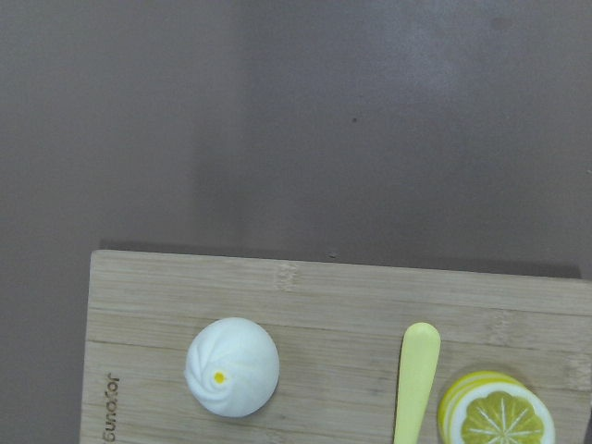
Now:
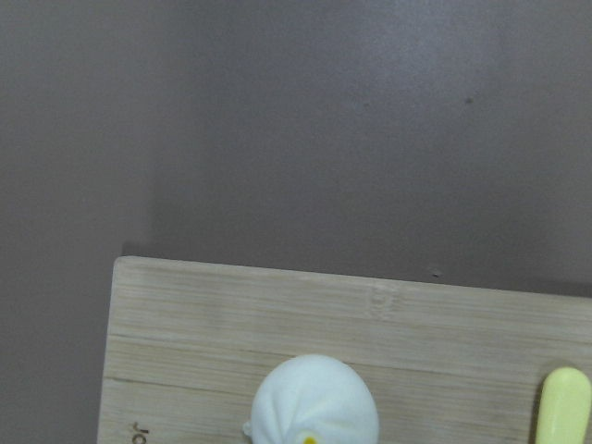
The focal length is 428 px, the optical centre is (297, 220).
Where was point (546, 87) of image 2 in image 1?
[413, 106]
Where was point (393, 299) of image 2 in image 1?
[294, 274]
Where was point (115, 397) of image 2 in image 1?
[94, 354]
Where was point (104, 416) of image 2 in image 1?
[87, 369]
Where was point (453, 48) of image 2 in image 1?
[342, 79]
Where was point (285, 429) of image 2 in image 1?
[203, 367]
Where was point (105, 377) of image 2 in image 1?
[87, 340]
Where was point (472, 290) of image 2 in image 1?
[352, 266]
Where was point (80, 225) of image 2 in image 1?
[68, 228]
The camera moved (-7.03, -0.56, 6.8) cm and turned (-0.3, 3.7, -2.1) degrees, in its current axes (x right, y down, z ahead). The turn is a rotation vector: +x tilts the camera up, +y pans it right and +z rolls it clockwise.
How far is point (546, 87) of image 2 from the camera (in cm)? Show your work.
Same point in image 1: (413, 106)
Lens distortion: small
Corrected for the turn = (413, 106) rotated by (0.3, -3.7, 2.1) degrees = (388, 109)
Shift in x = 388 - 546 = -158 px
Pixels from centre = 388 - 297 = 91 px
Depth = (focal length × move right - pixels from centre × move ahead) / shift = (428 × (-7.03) - 91 × 6.8) / (-158) = (-3008.84 - 618.8) / (-158) = -3627.64 / (-158) = 23.0 cm
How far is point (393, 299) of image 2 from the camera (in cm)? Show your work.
Same point in image 1: (294, 274)
Lens distortion: small
Corrected for the turn = (294, 274) rotated by (0.3, -3.7, 2.1) degrees = (264, 271)
Shift in x = 264 - 393 = -129 px
Pixels from centre = 264 - 297 = -33 px
Depth = (focal length × move right - pixels from centre × move ahead) / shift = (428 × (-7.03) - (-33) × 6.8) / (-129) = (-3008.84 - (-224.4)) / (-129) = -2784.44 / (-129) = 21.6 cm
